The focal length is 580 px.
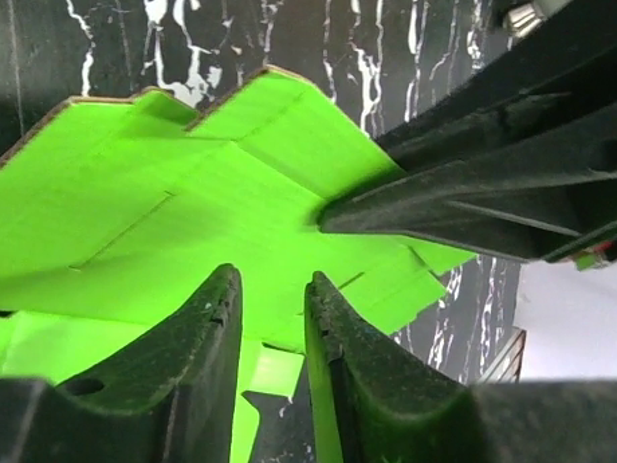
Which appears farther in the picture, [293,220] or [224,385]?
[293,220]

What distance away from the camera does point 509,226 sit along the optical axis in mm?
196

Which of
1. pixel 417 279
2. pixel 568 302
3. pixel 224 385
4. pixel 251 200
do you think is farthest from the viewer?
pixel 568 302

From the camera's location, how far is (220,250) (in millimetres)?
174

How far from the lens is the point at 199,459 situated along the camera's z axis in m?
0.078

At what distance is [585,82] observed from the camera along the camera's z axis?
0.511ft

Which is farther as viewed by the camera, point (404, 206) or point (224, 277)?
point (404, 206)

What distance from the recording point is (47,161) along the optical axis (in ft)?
0.355

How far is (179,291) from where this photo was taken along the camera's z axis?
18.7 centimetres

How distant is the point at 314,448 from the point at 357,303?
0.123m

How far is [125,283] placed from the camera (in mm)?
168

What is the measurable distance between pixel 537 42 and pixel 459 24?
0.256 m

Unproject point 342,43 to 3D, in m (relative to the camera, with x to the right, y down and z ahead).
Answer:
(0.016, -0.089, 0.274)

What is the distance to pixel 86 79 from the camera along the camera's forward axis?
0.162 meters

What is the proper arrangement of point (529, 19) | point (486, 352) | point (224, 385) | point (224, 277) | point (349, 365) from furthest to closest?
point (486, 352) > point (529, 19) > point (224, 277) > point (224, 385) > point (349, 365)

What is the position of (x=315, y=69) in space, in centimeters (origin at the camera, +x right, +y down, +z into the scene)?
(0.3, -7.3, 25.9)

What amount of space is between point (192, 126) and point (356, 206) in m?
0.065

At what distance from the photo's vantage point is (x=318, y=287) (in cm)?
12.9

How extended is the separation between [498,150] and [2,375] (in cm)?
15.0

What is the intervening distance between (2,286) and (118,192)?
4.1cm

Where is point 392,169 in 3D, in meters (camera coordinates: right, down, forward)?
(0.024, -0.018, 0.169)

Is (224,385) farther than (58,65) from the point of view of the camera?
No

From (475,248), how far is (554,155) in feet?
0.170
